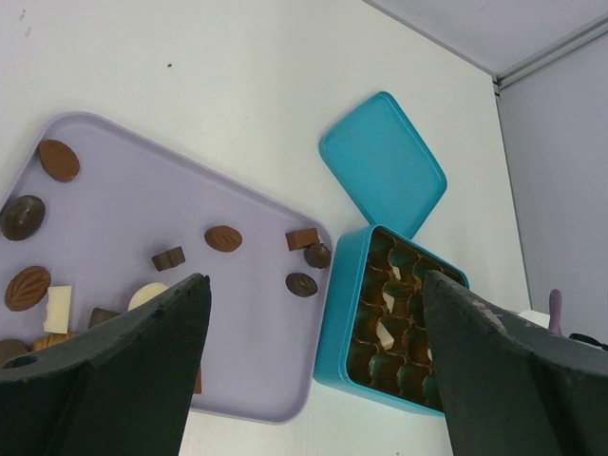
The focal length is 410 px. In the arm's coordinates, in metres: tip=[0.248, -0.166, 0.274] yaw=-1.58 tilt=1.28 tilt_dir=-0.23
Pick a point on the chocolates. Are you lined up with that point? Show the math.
Chocolates: at (223, 237)
Spot straight below the gripper: (141, 331)
Error right in the picture ≈ 0.061 m
Error up in the picture ≈ 0.092 m
Picture right, in the arm's axes = (cos(yaw), sin(yaw)) = (cos(-1.58), sin(-1.58)) = (-0.009, -1.000)
Picture up, in the arm's axes = (-sin(yaw), cos(yaw)) = (1.000, -0.009)
Move = error right * picture right + error up * picture up = 0.061 * (-0.009, -1.000) + 0.092 * (1.000, -0.009) = (0.091, -0.062) m
Target = tip + move = (0.248, -0.166) + (0.091, -0.062) = (0.339, -0.228) m
Distance to move = sqrt(0.091^2 + (-0.062)^2) = 0.110 m
Lined up (within 0.02 m)? 0.110 >= 0.02, so no
